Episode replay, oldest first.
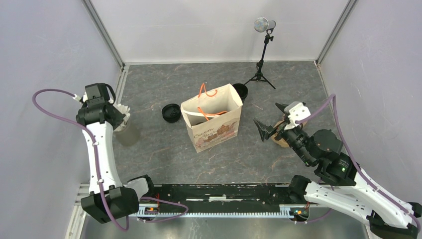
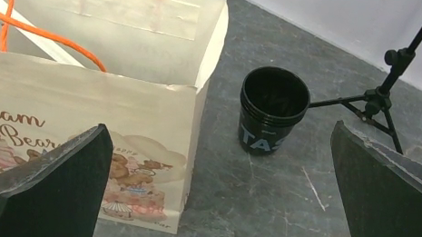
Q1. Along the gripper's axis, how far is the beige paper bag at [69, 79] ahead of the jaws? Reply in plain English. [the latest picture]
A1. 10.2 cm more.

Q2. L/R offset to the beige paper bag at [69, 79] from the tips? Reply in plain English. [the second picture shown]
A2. 11.0 cm to the left to line up with the beige paper bag at [69, 79].

